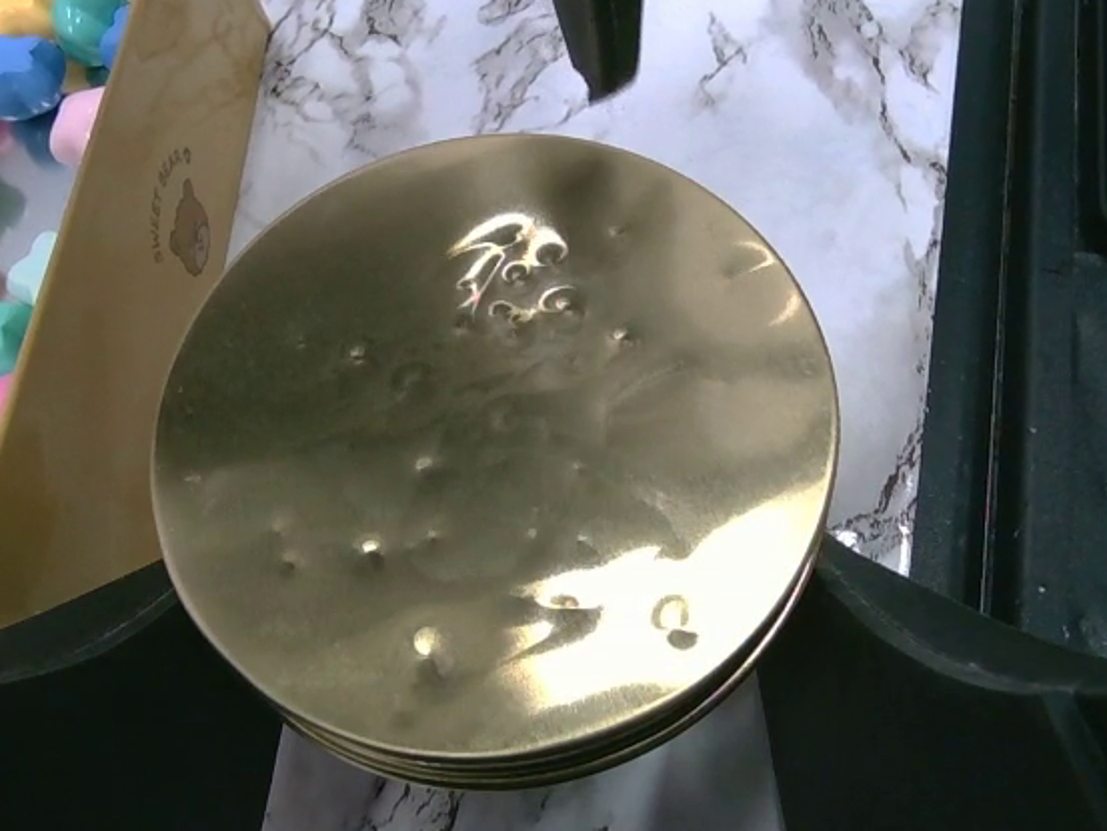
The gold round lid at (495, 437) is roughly 7.8 centimetres across.
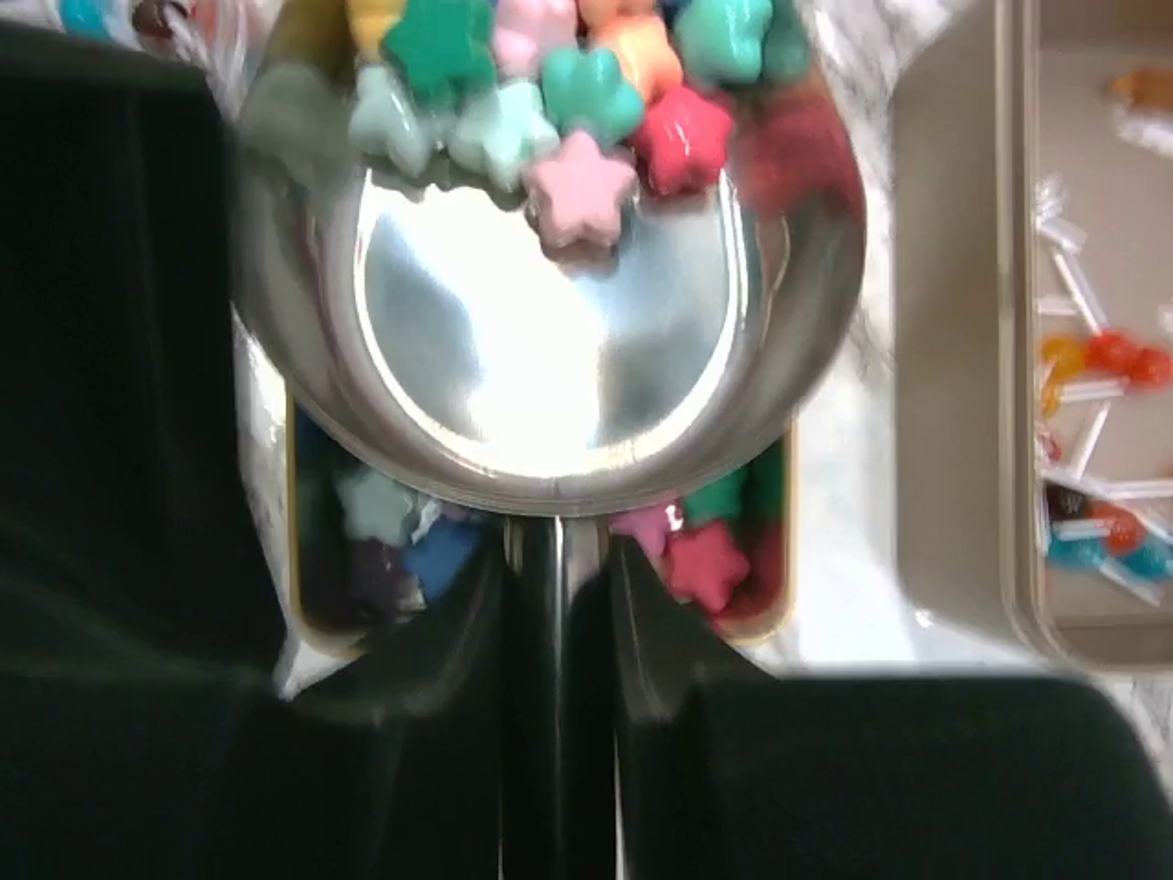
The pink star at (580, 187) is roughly 2.3 centimetres across.
